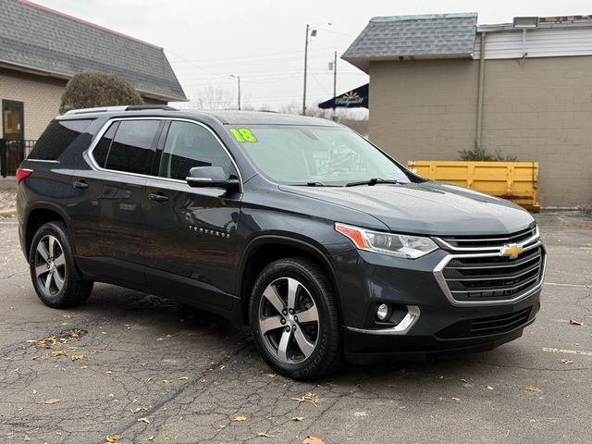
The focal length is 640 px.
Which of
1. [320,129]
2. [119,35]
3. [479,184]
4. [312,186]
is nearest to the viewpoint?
[312,186]

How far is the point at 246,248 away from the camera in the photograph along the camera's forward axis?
178 inches

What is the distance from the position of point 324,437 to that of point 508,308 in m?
1.46

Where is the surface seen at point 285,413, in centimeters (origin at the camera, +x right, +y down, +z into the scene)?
(-6, 114, 385)

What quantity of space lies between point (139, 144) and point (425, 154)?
1244cm

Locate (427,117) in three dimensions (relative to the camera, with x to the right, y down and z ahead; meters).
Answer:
(3.46, -2.73, 16.92)

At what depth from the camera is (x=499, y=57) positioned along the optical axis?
16.3m

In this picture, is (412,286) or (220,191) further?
(220,191)

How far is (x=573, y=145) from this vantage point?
1593cm

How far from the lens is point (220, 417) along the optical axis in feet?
12.5

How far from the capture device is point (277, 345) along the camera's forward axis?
4477 millimetres

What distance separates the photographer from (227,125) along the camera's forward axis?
5.05 meters

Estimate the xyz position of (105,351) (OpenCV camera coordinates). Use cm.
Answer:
(-149, 101, 505)

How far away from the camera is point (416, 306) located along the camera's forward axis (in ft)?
12.7

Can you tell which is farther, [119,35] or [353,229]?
[119,35]

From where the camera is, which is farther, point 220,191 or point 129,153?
point 129,153

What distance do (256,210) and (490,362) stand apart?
207 cm

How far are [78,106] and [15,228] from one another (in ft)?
18.5

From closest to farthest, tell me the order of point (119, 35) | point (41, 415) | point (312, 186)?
1. point (41, 415)
2. point (312, 186)
3. point (119, 35)

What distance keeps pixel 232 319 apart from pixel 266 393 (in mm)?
762

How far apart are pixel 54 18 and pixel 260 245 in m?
20.9

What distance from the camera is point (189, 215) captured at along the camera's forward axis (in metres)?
4.91

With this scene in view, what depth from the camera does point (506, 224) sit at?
4188 mm
